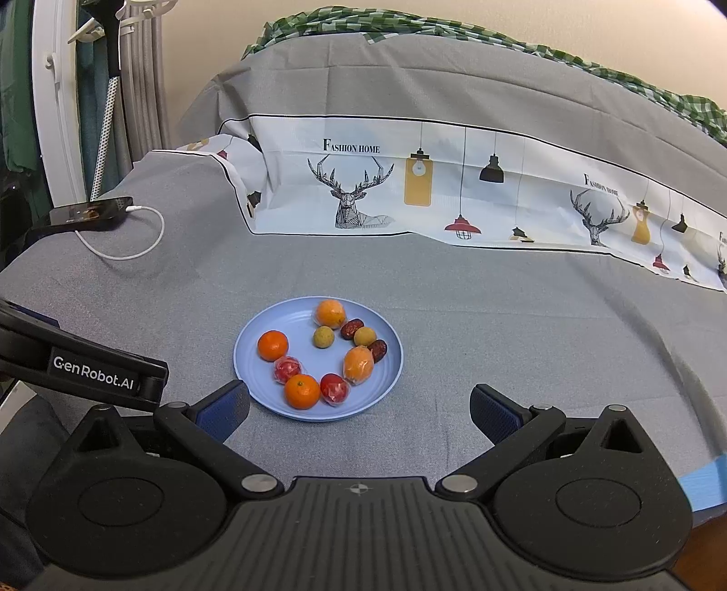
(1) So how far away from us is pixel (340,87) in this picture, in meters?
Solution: 0.649 meters.
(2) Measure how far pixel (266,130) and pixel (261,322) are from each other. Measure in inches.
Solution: Just about 19.1 inches.
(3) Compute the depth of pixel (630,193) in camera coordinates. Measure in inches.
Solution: Around 24.5 inches.
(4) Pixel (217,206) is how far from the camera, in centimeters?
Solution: Its depth is about 54.3 centimeters.
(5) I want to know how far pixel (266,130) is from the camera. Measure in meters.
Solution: Somewhere near 0.671 meters.
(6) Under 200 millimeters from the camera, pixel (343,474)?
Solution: nope
